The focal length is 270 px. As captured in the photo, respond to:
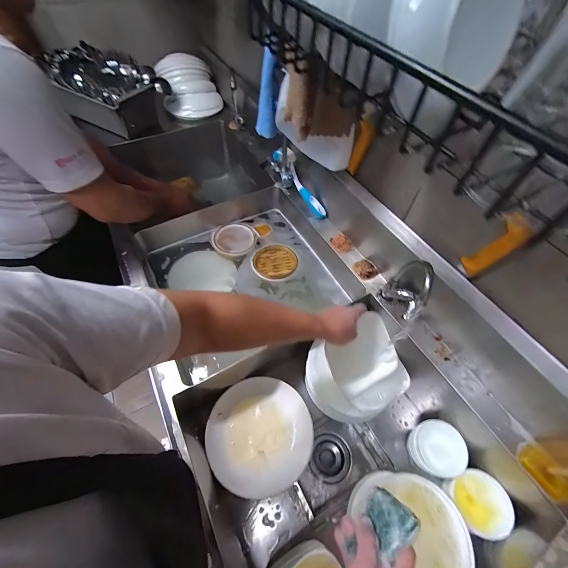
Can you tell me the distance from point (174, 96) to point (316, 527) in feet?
5.240

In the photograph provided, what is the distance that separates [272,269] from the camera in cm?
91.1

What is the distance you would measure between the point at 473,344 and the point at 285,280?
0.515 m

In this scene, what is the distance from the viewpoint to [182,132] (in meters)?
1.212

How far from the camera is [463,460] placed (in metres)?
0.599

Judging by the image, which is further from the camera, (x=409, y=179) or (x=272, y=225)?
(x=272, y=225)

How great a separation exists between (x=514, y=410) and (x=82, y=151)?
1051 mm

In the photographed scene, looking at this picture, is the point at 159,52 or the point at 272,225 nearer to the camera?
the point at 272,225

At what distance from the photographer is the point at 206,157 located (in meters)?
1.352

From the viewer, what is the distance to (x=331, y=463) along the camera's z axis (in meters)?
0.781

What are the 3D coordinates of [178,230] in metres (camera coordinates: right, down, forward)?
(-0.350, -0.177, 0.903)

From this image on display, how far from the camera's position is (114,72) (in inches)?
44.54

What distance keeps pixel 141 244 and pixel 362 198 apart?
68.9cm

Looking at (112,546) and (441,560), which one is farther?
(441,560)

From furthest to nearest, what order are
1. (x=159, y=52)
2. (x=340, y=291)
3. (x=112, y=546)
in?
(x=159, y=52) → (x=340, y=291) → (x=112, y=546)

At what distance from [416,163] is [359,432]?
71.3 cm

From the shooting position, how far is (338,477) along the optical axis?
28.77 inches

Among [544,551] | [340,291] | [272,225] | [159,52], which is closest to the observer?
[544,551]

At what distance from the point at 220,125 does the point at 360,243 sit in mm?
846

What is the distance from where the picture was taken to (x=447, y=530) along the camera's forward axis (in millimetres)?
491

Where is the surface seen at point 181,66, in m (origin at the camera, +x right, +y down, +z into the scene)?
(-0.440, -0.930, 1.160)

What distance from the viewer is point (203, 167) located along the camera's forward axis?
1.386 m

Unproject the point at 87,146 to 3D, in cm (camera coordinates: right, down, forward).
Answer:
(-42.5, -29.7, 58.6)
